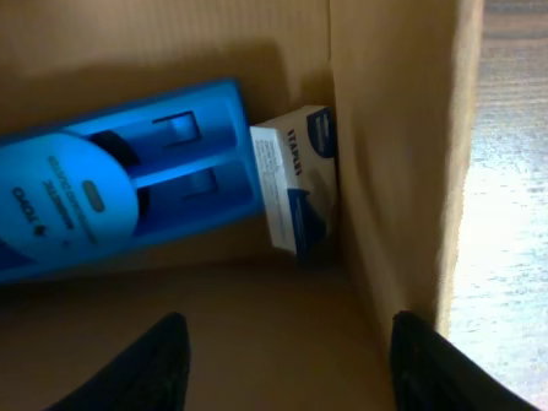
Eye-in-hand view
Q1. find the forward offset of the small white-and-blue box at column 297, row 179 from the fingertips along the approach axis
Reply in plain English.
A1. 6.5 centimeters more.

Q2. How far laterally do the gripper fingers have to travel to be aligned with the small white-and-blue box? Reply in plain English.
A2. Approximately 0.2 centimeters to the right.

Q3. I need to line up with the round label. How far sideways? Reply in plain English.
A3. 7.8 centimeters to the left to line up with the round label.

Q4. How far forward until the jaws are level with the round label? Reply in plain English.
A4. Roughly 5.6 centimeters ahead of the tips.

